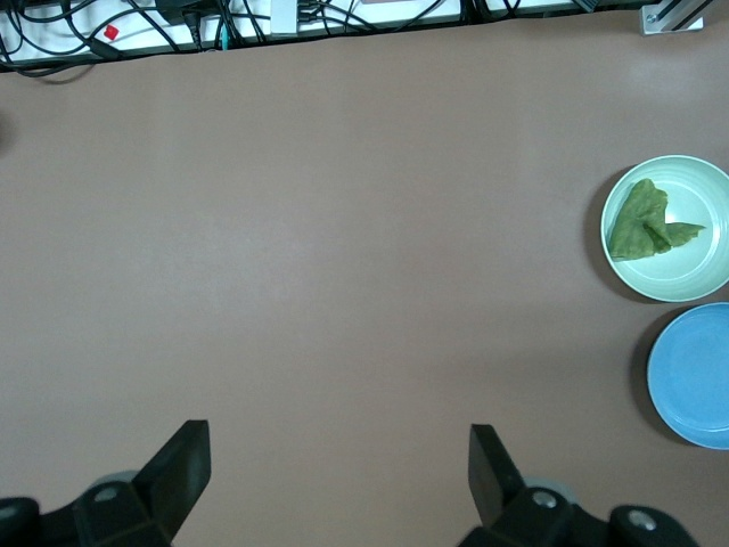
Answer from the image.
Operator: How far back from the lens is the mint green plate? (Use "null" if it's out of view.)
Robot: 24.1 inches
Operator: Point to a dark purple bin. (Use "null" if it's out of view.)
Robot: null
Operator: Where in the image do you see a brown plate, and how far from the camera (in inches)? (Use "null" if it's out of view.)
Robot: null
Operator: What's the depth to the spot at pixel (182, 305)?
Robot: 25.1 inches
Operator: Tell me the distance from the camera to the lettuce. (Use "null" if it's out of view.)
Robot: 23.6 inches
